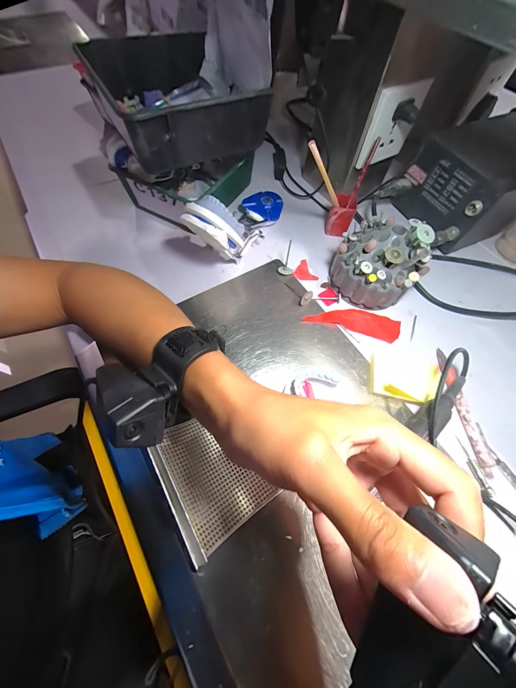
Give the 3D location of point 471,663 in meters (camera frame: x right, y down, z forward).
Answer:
(0.065, 0.098, 0.078)

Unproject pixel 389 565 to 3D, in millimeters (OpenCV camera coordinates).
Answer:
(46, 78, 90)

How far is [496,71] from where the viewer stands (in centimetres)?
36.5

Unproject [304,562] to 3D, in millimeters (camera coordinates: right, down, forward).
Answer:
(41, 190, 222)

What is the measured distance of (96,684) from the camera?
0.996 ft

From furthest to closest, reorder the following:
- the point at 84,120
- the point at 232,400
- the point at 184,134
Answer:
the point at 84,120 → the point at 184,134 → the point at 232,400

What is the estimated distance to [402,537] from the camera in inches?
3.69

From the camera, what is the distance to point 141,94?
0.325m

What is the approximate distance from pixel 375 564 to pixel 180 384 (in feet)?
0.450

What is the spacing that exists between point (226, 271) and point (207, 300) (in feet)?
0.187

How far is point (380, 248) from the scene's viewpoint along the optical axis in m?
0.294

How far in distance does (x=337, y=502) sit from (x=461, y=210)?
1.379 ft

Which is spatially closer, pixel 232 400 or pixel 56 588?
pixel 232 400

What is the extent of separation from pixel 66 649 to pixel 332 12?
753 mm

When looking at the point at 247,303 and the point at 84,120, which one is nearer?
the point at 247,303

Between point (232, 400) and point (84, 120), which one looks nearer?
point (232, 400)

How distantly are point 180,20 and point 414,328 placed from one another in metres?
0.505

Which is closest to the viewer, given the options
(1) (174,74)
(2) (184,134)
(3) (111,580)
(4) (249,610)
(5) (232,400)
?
(5) (232,400)

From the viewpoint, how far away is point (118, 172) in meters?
0.362

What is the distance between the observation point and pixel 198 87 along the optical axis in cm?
33.6

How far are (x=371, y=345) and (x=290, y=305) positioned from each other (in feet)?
0.375

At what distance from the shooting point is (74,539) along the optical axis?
0.346m

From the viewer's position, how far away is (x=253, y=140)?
32.2 cm
